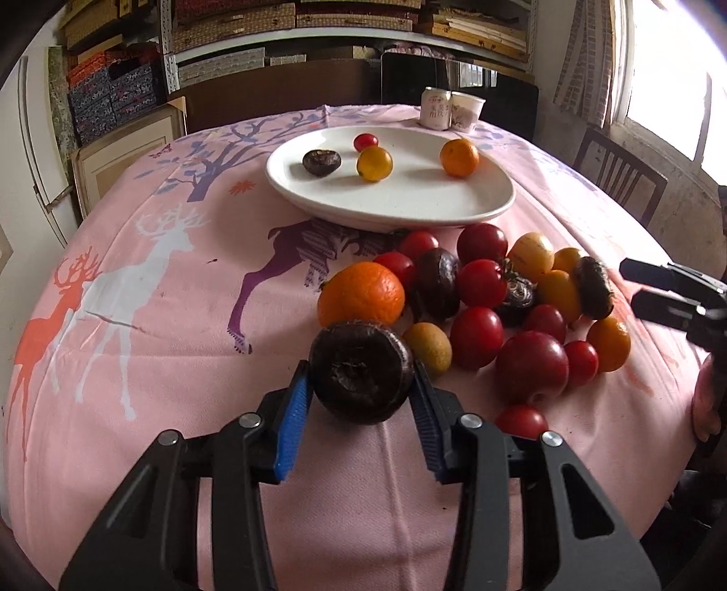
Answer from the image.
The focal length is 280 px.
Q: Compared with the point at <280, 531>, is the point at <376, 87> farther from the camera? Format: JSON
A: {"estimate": true}
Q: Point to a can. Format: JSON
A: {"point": [435, 108]}
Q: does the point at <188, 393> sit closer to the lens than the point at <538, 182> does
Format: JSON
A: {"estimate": true}
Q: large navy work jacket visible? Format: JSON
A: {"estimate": false}
